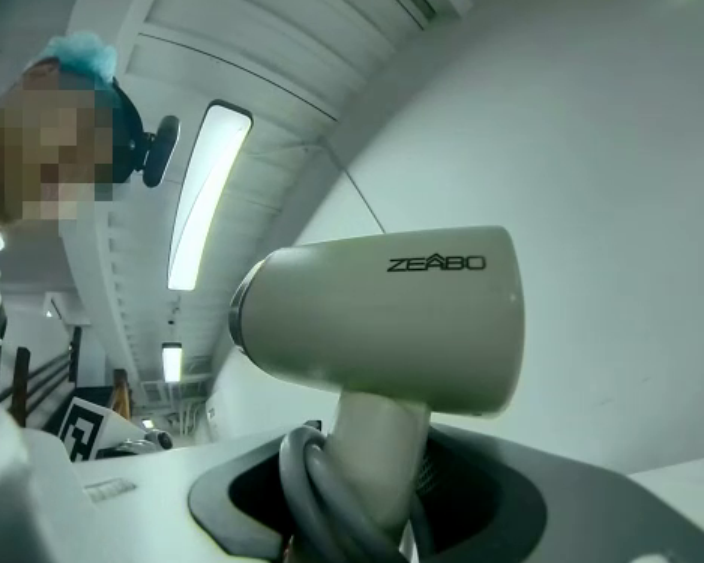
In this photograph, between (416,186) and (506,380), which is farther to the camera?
(416,186)

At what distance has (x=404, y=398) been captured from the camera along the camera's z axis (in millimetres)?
76

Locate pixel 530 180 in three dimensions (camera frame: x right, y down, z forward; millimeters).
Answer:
(450, -277, 473)

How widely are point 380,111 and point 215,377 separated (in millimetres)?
3523

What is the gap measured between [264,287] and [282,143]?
1.406m

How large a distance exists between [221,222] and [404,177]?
127.8 centimetres

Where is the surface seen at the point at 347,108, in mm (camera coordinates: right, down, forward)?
(-40, -948, 1121)

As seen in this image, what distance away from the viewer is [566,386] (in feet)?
1.142

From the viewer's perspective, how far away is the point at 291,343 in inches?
3.61

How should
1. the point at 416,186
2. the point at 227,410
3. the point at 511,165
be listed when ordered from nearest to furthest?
the point at 511,165
the point at 416,186
the point at 227,410

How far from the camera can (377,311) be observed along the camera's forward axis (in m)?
0.078

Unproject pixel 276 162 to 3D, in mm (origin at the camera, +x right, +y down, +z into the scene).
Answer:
(-451, -714, 1293)

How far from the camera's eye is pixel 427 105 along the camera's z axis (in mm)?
743

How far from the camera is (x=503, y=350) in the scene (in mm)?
60

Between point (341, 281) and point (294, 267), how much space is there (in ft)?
0.085

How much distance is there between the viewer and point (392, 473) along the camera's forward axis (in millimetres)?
65

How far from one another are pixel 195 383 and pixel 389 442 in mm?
4407

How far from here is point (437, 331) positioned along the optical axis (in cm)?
6.9

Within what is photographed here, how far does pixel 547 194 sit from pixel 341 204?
80.1 cm

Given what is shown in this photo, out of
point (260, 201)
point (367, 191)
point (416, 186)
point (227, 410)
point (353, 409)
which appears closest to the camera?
point (353, 409)

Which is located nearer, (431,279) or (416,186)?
(431,279)

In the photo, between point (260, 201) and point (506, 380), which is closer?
point (506, 380)

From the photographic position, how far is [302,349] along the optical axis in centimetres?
9.0
